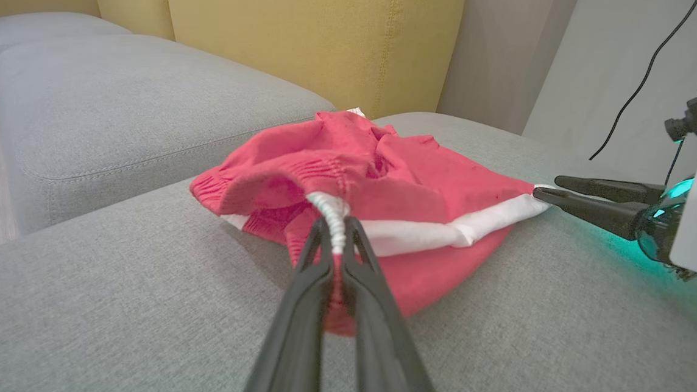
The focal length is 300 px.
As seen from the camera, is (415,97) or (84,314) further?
(415,97)

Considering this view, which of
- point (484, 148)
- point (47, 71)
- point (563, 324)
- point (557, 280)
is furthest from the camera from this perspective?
point (47, 71)

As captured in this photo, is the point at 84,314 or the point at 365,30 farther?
the point at 365,30

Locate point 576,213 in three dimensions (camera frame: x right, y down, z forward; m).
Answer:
(0.183, 0.015, 0.242)

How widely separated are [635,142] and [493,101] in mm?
408

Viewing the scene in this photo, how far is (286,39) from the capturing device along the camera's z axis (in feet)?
2.498

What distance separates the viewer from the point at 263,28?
81.3 cm

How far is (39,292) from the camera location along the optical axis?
159mm

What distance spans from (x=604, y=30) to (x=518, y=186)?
0.832 metres

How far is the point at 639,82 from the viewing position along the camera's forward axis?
76.5 cm

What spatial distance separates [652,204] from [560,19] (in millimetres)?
742

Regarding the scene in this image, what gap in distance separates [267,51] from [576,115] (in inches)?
35.81

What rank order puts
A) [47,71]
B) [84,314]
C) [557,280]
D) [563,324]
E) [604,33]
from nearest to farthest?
1. [84,314]
2. [563,324]
3. [557,280]
4. [47,71]
5. [604,33]

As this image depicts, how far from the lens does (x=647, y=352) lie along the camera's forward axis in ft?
0.577

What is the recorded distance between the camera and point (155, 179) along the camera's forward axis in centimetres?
39.6

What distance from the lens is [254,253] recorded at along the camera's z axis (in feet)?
0.646

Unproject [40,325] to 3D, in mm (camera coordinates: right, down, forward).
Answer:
(-162, 69, 141)

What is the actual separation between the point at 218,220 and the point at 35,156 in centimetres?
34.2

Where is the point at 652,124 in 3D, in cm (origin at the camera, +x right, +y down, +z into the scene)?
(78.7, -18.6, 76.8)

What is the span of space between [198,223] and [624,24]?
107.5cm

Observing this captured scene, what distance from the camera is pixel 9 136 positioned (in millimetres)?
420

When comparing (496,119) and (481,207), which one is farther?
(496,119)

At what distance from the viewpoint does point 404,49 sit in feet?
2.058
